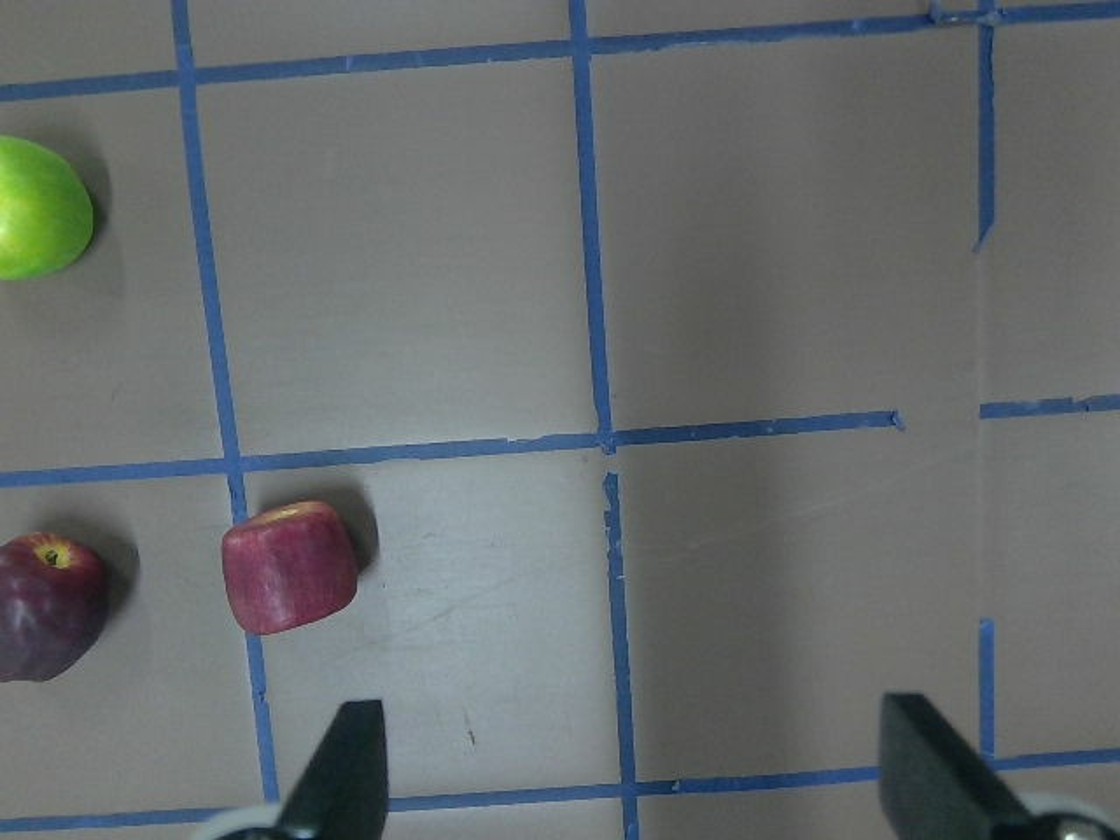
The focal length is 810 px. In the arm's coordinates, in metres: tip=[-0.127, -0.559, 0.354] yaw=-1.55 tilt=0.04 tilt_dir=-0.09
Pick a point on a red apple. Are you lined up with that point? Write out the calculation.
Red apple: at (289, 564)
Where the gripper would land: (586, 471)
Offset right in the picture ≈ -0.171 m
Offset up in the picture ≈ -0.040 m
Picture right, in the arm's axes = (cos(yaw), sin(yaw)) = (cos(-1.55), sin(-1.55)) = (0.021, -1.000)
Picture up, in the arm's axes = (-sin(yaw), cos(yaw)) = (1.000, 0.021)
Move = offset right × picture right + offset up × picture up = -0.171 × (0.021, -1.000) + (-0.040) × (1.000, 0.021) = (-0.044, 0.170) m
Goal = tip + move = (-0.127, -0.559) + (-0.044, 0.170) = (-0.171, -0.389) m
Distance to move = √((-0.044)² + 0.170²) = 0.176 m
Lined up (within 0.02 m)? 0.176 ≥ 0.02, so no
